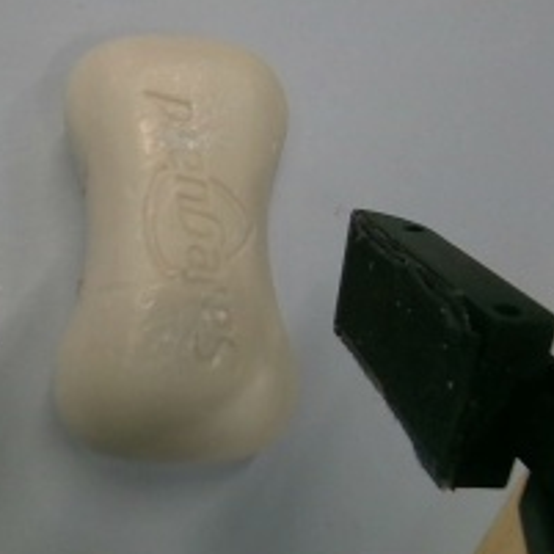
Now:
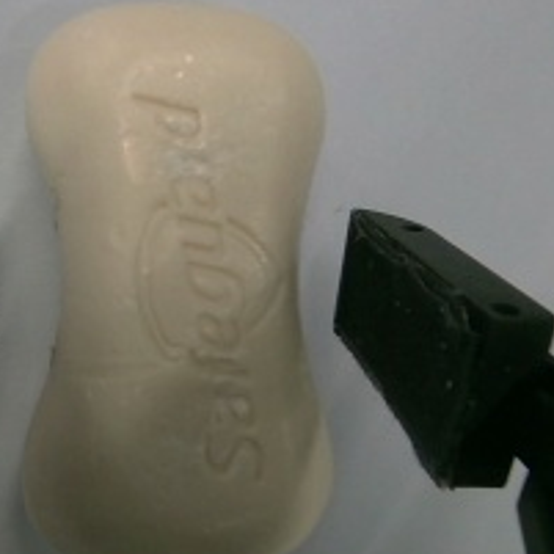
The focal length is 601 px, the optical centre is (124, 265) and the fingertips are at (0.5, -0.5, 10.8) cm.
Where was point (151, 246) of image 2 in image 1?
[155, 196]
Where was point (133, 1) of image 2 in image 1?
[145, 38]
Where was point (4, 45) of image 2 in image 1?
[46, 68]
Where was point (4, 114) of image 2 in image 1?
[44, 119]
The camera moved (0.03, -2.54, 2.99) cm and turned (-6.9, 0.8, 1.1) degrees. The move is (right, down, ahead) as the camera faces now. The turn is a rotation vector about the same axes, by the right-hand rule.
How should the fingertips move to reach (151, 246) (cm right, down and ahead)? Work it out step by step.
Match in image 1: (155, 196)
Lens distortion: small
Corrected for the turn = (155, 196) rotated by (6.9, -0.8, -1.1) degrees = (145, 121)
Shift in y = 121 - 246 = -125 px
Pixels from centre = 121 - 265 = -144 px
Depth = (focal length × move down - pixels from centre × move ahead) / shift = (601 × (-2.54) - (-144) × 2.99) / (-125) = (-1526.54 - (-430.56)) / (-125) = -1095.98 / (-125) = 8.8 cm
Right of the camera = (x - centre x) × depth / focal length = (151 - 124) × 8.8 / 601 = 0.4 cm
Down from the camera = (y - centre y) × depth / focal length = (246 - 265) × 8.8 / 601 = -0.3 cm
From the fingertips = (right, down, depth) - fingertips = (0.4, -0.3, 8.8) - (0.5, -0.5, 10.8) = (-0.1, 0.2, -2.0) cm
Would closing now pinch that exact spot? yes
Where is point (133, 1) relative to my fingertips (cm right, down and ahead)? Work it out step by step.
Match in image 1: (145, 38)
Lens distortion: small
Corrected for the turn = (145, 38) rotated by (6.9, -0.8, -1.1) degrees = (132, -49)
Shift in y = -49 - 1 = -50 px
Pixels from centre = -49 - 265 = -314 px
Depth = (focal length × move down - pixels from centre × move ahead) / shift = (601 × (-2.54) - (-314) × 2.99) / (-50) = (-1526.54 - (-938.86)) / (-50) = -587.68 / (-50) = 11.8 cm
Right of the camera = (x - centre x) × depth / focal length = (133 - 124) × 11.8 / 601 = 0.2 cm
Down from the camera = (y - centre y) × depth / focal length = (1 - 265) × 11.8 / 601 = -5.2 cm
From the fingertips = (right, down, depth) - fingertips = (0.2, -5.2, 11.8) - (0.5, -0.5, 10.8) = (-0.3, -4.7, 1.0) cm
Would closing now pinch that exact spot? no
